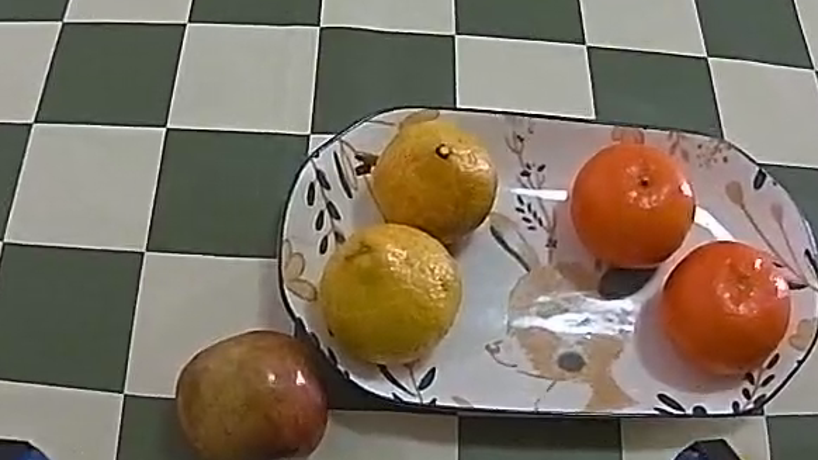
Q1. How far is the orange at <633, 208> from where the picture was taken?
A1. 38.8 centimetres.

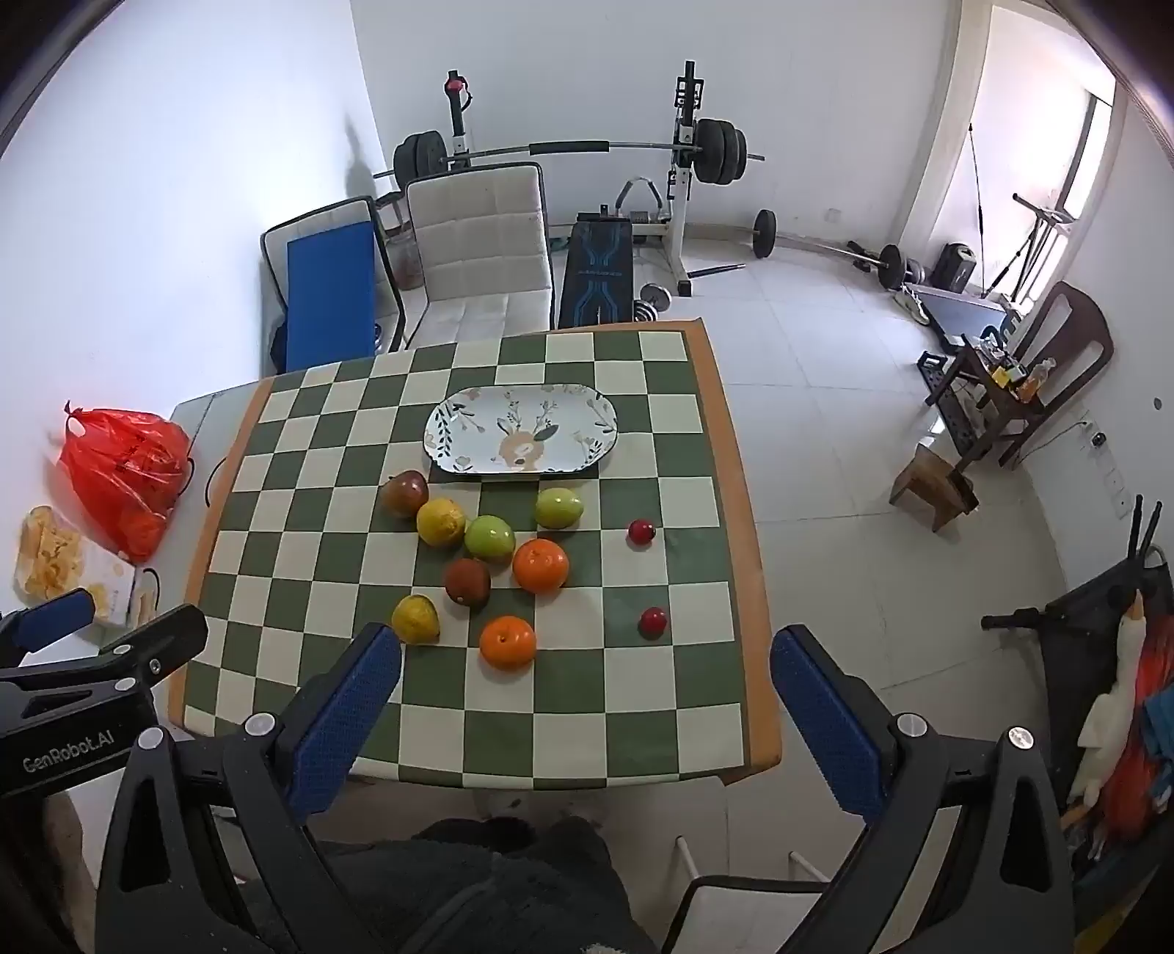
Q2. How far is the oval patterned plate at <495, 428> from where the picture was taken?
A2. 63.9 centimetres.

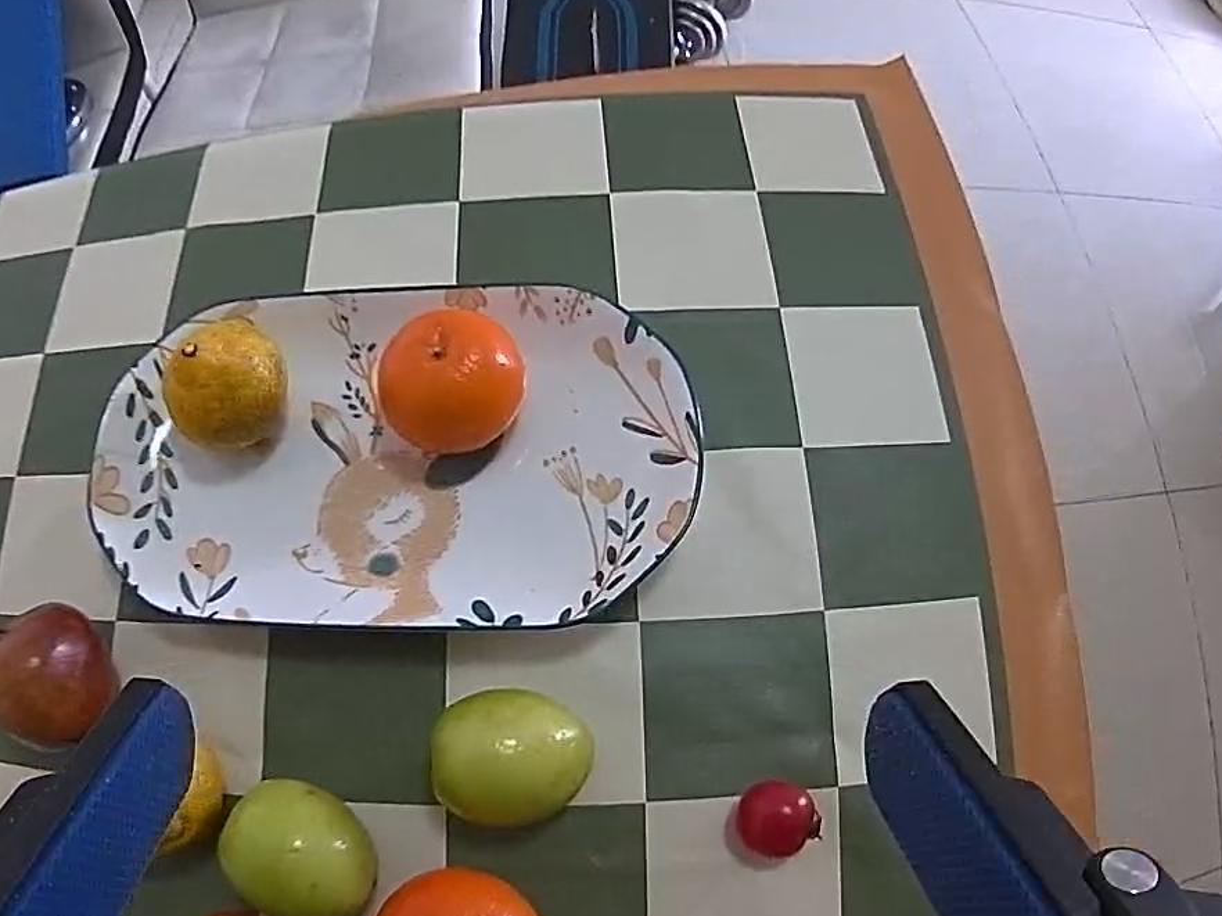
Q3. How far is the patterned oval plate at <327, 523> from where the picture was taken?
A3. 36.5 centimetres.

